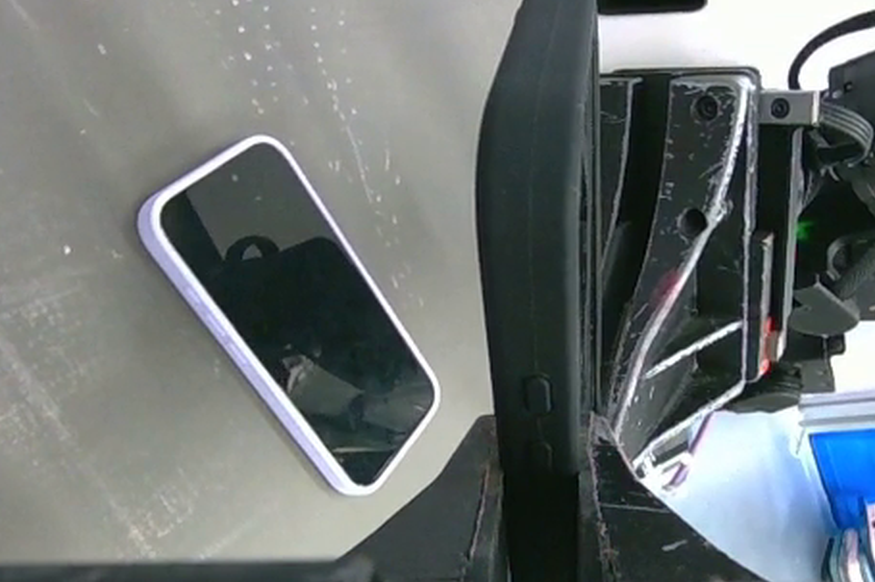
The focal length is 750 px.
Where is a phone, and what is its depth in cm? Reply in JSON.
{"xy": [245, 239], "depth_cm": 29.8}
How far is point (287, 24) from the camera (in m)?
0.344
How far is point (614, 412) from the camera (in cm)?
20.4
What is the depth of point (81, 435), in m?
0.248
